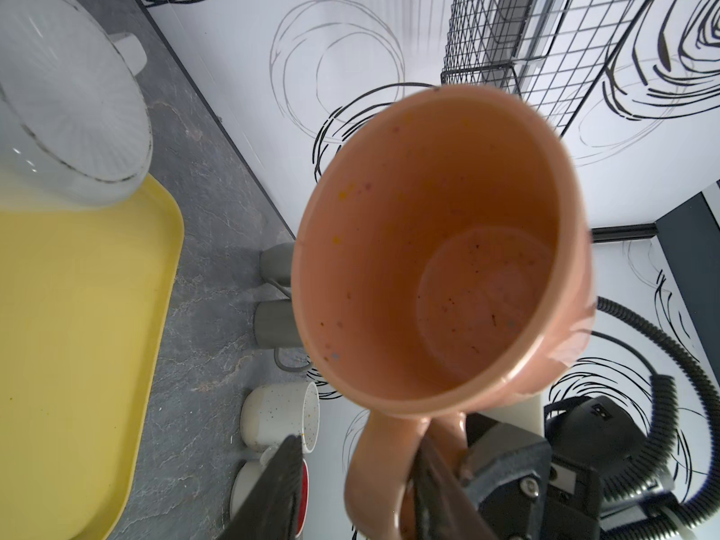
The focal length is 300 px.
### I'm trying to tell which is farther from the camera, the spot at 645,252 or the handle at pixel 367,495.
Farther: the spot at 645,252

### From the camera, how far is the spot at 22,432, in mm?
I'd say 173 millimetres.

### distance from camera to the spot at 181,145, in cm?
It's 34.2 centimetres away.

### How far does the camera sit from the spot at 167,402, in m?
Looks like 0.290 metres.

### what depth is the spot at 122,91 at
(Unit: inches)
Depth: 6.3 inches.

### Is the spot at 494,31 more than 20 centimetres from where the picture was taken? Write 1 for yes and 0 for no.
1

